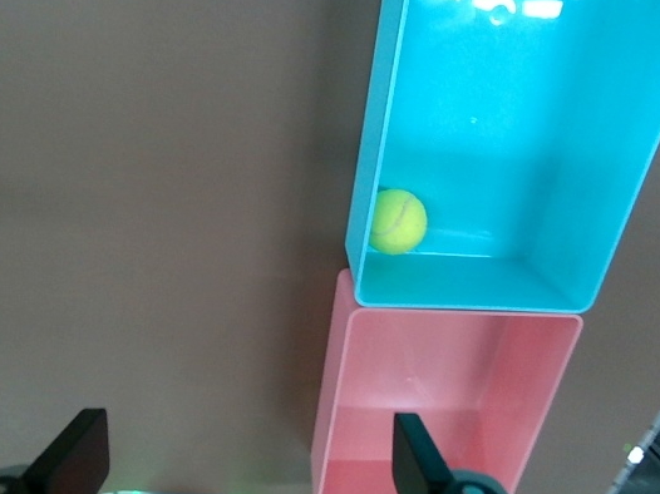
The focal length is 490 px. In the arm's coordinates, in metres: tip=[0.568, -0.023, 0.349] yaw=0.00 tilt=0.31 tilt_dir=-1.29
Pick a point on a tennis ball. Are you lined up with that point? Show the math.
Tennis ball: at (399, 216)
Where the gripper would land: (239, 163)
Offset right in the picture ≈ 0.151 m
Offset up in the picture ≈ -0.043 m
Picture right, in the arm's axes = (cos(yaw), sin(yaw)) = (cos(0.00), sin(0.00)) = (1.000, 0.000)
Picture up, in the arm's axes = (-sin(yaw), cos(yaw)) = (0.000, 1.000)
Move = offset right × picture right + offset up × picture up = 0.151 × (1.000, 0.000) + (-0.043) × (0.000, 1.000) = (0.151, -0.043) m
New position = tip + move = (0.568, -0.023) + (0.151, -0.043) = (0.719, -0.066) m
Distance to move = √(0.151² + (-0.043)²) = 0.157 m
Lined up (within 0.02 m)? 0.157 ≥ 0.02, so no
